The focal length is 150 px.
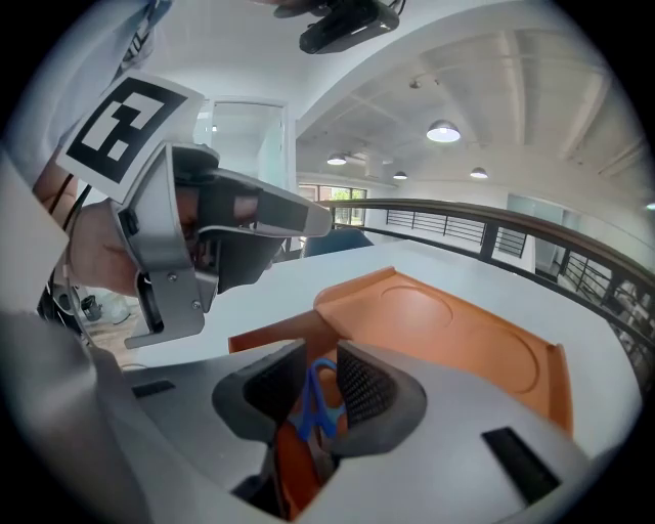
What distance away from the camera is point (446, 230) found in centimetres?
510.1

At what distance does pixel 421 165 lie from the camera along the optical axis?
4995 mm

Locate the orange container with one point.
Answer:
(450, 329)

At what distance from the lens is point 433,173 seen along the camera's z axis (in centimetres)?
477.6

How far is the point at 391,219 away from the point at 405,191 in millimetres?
1468

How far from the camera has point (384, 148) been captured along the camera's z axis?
15.163ft

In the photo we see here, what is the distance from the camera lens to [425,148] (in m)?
4.226

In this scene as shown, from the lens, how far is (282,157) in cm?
177.3

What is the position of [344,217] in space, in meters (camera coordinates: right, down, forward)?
(0.839, -2.088, 6.720)

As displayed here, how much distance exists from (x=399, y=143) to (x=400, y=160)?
4.522 ft

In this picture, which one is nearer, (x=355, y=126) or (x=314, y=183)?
(x=355, y=126)

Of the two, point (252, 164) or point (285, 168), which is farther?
point (252, 164)

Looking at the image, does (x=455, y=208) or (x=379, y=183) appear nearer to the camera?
(x=455, y=208)

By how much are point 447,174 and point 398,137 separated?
7.773ft

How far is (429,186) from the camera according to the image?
5141 millimetres

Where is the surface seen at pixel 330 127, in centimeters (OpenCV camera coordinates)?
(12.3, -382.3, 348.0)

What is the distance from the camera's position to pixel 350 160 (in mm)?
4057

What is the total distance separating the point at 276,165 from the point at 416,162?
608.2 centimetres
